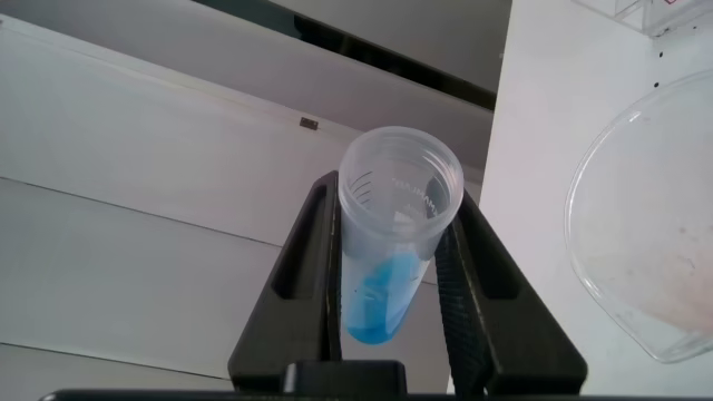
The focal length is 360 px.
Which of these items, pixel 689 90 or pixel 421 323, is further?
pixel 421 323

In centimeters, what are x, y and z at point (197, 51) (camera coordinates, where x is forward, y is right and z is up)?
(100.5, -42.7, 41.4)

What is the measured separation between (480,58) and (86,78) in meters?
1.428

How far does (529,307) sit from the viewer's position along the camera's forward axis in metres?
0.077

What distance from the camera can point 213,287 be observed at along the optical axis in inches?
41.26

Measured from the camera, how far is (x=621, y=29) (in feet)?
0.880

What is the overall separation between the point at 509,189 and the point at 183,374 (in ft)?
3.385

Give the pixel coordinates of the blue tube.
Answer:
[389,262]

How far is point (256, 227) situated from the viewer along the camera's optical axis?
1.055 meters

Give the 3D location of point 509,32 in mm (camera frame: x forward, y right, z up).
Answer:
(410, 183, 191)

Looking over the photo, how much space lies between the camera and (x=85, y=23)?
0.957m

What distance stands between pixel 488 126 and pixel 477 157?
0.357 ft

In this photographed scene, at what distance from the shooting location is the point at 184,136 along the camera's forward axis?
887 mm

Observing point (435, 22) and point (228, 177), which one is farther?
point (435, 22)

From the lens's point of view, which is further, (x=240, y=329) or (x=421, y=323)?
(x=421, y=323)

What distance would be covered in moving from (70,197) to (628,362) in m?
1.223

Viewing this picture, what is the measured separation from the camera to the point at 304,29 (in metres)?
1.447

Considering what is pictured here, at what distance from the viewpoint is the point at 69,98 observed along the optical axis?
82.7 centimetres
